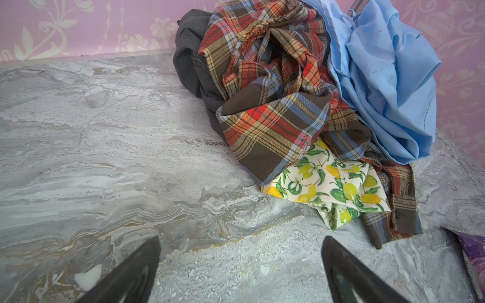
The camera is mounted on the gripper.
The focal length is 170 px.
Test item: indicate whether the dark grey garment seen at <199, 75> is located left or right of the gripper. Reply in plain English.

Left.

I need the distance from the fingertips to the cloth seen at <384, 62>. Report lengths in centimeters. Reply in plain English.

28.9 centimetres.

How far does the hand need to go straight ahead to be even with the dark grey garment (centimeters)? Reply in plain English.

Close to 18.6 centimetres.

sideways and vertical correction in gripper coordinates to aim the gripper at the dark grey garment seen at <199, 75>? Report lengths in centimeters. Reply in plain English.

Shift 5.2 centimetres left and 6.8 centimetres up.

